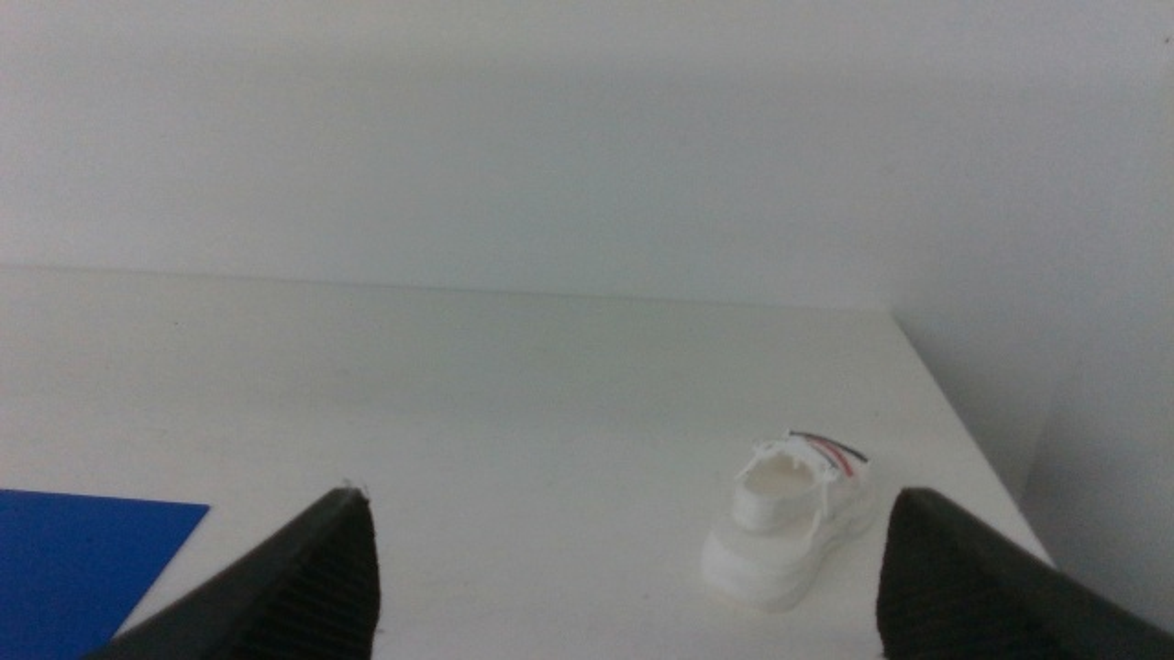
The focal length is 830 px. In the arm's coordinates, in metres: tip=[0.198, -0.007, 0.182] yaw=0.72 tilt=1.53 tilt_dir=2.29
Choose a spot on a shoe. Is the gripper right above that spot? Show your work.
Shoe: pixel (789, 523)
Going straight down, the gripper lands: below the picture
Error right in the picture ≈ 0.085 m
Error up in the picture ≈ 0.203 m
Picture right, in the arm's axes = (cos(yaw), sin(yaw)) = (cos(0.72), sin(0.72)) = (0.752, 0.659)
Picture up, in the arm's axes = (-sin(yaw), cos(yaw)) = (-0.659, 0.752)
Move = error right × picture right + error up × picture up = 0.085 × (0.752, 0.659) + 0.203 × (-0.659, 0.752) = (-0.070, 0.209) m
Goal = tip + move = (0.198, -0.007) + (-0.070, 0.209) = (0.128, 0.202) m
Length of the move = √((-0.070)² + 0.209²) = 0.220 m
Lined up (within 0.02 m)? 0.220 ≥ 0.02, so no
